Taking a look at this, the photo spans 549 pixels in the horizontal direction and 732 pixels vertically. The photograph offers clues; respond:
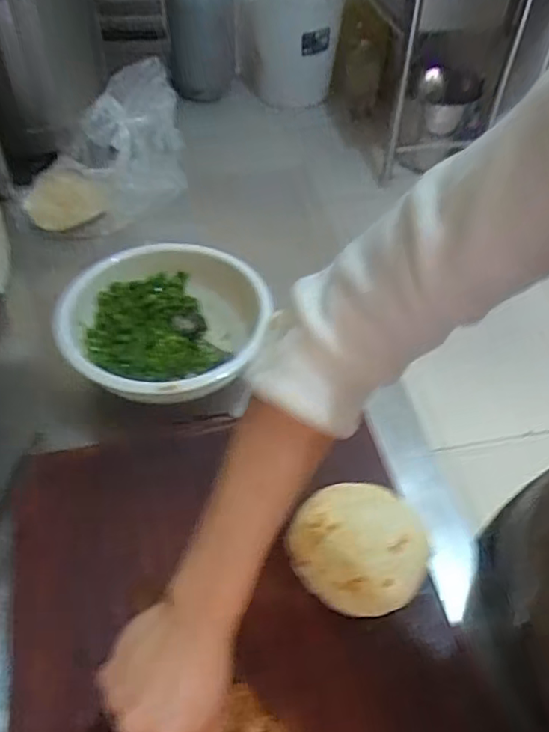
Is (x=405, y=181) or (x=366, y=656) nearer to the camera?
(x=366, y=656)

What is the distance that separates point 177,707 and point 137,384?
32.4cm

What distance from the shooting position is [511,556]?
47.7 cm

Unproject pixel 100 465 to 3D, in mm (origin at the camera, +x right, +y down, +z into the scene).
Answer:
(-184, 105, 620)

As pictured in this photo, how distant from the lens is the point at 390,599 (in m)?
0.520

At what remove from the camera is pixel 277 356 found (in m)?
0.377

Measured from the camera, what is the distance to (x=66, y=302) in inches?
27.48

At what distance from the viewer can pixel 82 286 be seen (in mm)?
714

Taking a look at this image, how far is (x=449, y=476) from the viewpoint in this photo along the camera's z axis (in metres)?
0.656

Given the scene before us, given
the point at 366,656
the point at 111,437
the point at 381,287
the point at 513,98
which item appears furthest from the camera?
the point at 513,98

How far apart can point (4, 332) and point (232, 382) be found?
0.350m

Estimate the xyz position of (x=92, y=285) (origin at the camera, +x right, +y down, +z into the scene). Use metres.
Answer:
(-0.224, -0.099, 0.721)

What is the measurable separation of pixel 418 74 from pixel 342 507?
76.26 inches

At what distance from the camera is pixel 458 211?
28.4 centimetres

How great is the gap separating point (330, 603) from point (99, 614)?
20.6 cm

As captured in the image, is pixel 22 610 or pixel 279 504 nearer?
pixel 279 504

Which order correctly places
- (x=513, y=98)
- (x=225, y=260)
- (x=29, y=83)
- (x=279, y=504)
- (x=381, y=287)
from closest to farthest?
(x=381, y=287)
(x=279, y=504)
(x=225, y=260)
(x=29, y=83)
(x=513, y=98)

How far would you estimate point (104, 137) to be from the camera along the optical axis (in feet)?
2.638

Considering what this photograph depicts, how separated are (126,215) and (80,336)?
0.279m

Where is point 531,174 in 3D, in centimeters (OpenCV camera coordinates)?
(11.1, -8.3, 25.2)

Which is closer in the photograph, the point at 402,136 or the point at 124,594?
the point at 124,594

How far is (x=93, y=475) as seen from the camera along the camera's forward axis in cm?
61.2

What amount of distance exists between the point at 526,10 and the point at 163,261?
1.802 m
